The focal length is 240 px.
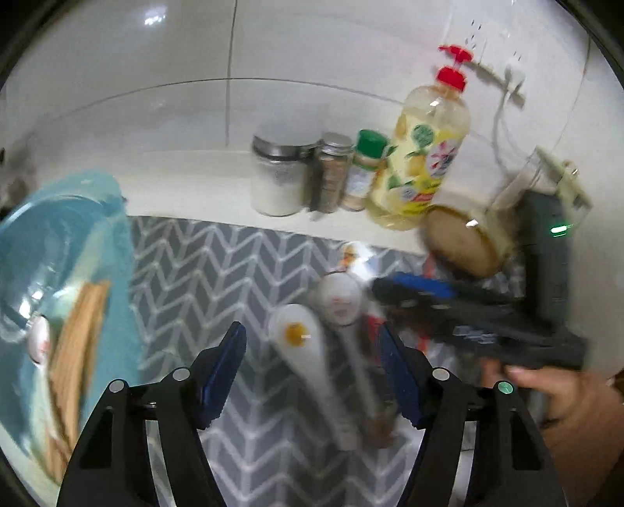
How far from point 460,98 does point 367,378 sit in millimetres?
323

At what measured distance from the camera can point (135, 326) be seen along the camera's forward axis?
0.594 feet

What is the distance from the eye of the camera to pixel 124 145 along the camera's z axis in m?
0.292

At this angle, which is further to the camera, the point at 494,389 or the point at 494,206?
the point at 494,206

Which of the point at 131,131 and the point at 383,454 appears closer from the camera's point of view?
the point at 383,454

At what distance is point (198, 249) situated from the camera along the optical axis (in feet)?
0.813

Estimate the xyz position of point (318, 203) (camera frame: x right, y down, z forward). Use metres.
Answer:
(0.010, -0.071, 0.282)

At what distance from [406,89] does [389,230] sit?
0.687 ft

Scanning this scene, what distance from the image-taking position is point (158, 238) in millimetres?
247

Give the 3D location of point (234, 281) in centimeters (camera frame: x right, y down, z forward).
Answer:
(-7.7, 1.9, 23.4)

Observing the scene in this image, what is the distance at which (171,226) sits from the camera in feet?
0.851

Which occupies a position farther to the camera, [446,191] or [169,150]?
[446,191]

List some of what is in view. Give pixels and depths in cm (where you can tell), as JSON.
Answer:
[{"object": "red-flowered spoon", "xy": [339, 300], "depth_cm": 23.9}, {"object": "teal tray", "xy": [78, 242]}, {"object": "steel-lidded jar", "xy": [277, 176], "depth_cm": 26.1}]

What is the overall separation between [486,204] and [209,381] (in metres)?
0.514

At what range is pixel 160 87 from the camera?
22.9 centimetres

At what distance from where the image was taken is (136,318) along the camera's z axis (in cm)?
18.7

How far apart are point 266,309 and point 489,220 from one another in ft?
1.258

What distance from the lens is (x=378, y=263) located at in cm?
27.8
